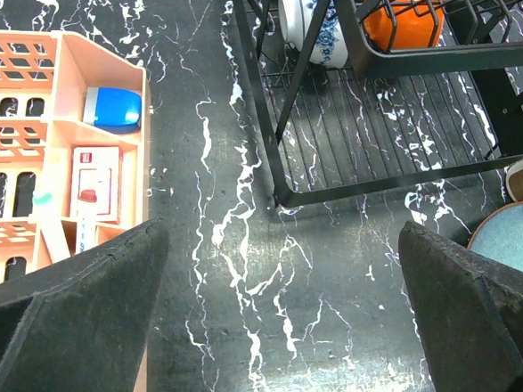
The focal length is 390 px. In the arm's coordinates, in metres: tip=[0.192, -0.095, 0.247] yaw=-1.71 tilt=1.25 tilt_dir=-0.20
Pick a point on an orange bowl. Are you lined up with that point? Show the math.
Orange bowl: pixel (418, 28)
Where the gripper would land if it went straight down: (236, 287)
Gap right in the image ~ 0.173 m
Gap up in the image ~ 0.264 m
Image right, in the arm's axes = (cos(yaw), sin(yaw)) = (cos(-1.71), sin(-1.71)) = (-0.139, -0.990)
Image up, in the arm's axes = (-sin(yaw), cos(yaw)) = (0.990, -0.139)
Move = gap right * image right + gap up * image up = 0.173 * (-0.139, -0.990) + 0.264 * (0.990, -0.139) = (0.237, -0.208) m
New position = tip + move = (0.192, -0.095) + (0.237, -0.208) = (0.429, -0.303) m
Distance to move = sqrt(0.237**2 + (-0.208)**2) = 0.315 m
Lined up (within 0.02 m)? 0.315 >= 0.02, so no
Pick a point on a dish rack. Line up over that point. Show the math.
Dish rack: pixel (405, 119)
Where the gripper would land if it went straight down: (236, 287)
Gap right in the image ~ 0.194 m
Gap up in the image ~ 0.202 m
Image right, in the arm's axes = (cos(yaw), sin(yaw)) = (cos(-1.71), sin(-1.71)) = (-0.139, -0.990)
Image up, in the arm's axes = (-sin(yaw), cos(yaw)) = (0.990, -0.139)
Move = gap right * image right + gap up * image up = 0.194 * (-0.139, -0.990) + 0.202 * (0.990, -0.139) = (0.173, -0.220) m
New position = tip + move = (0.192, -0.095) + (0.173, -0.220) = (0.365, -0.315) m
Distance to move = sqrt(0.173**2 + (-0.220)**2) = 0.280 m
Lined up before the move (within 0.02 m)? 0.280 >= 0.02, so no
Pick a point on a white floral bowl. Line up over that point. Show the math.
White floral bowl: pixel (298, 0)
Where the gripper would land if it went straight down: (236, 287)
Gap right in the image ~ 0.038 m
Gap up in the image ~ 0.264 m
Image right, in the arm's axes = (cos(yaw), sin(yaw)) = (cos(-1.71), sin(-1.71)) = (-0.139, -0.990)
Image up, in the arm's axes = (-sin(yaw), cos(yaw)) = (0.990, -0.139)
Move = gap right * image right + gap up * image up = 0.038 * (-0.139, -0.990) + 0.264 * (0.990, -0.139) = (0.256, -0.074) m
New position = tip + move = (0.192, -0.095) + (0.256, -0.074) = (0.448, -0.169) m
Distance to move = sqrt(0.256**2 + (-0.074)**2) = 0.266 m
Lined up before the move (within 0.02 m)? 0.266 >= 0.02, so no
